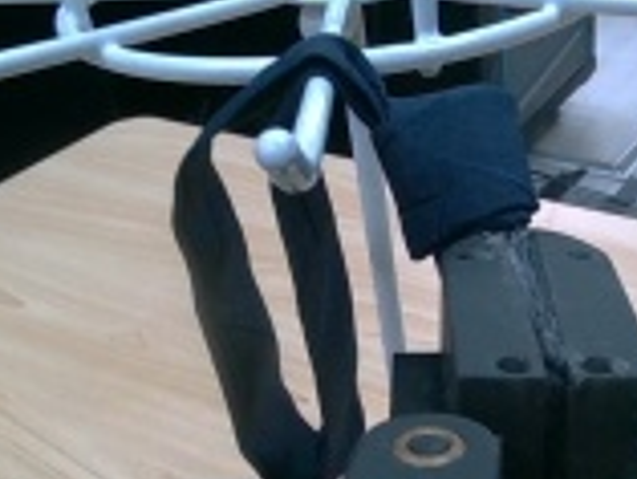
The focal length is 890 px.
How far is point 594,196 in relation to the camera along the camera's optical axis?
1667 millimetres

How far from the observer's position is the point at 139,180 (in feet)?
1.848

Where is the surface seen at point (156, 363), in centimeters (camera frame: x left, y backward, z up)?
(7.0, -40.7, -5.5)

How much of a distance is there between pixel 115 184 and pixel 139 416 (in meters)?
0.219

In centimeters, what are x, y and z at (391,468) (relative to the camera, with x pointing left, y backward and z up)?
(-0.6, -6.7, -1.7)

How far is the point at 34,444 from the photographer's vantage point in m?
0.375

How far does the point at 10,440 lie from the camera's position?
38.1 centimetres

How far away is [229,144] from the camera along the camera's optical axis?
59.1 cm

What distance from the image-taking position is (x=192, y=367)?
40.1cm

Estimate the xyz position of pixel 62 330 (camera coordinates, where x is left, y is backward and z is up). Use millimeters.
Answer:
(119, -439, -44)

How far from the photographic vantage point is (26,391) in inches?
15.99

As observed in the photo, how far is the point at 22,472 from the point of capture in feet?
1.189

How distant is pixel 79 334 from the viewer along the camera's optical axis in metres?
0.435
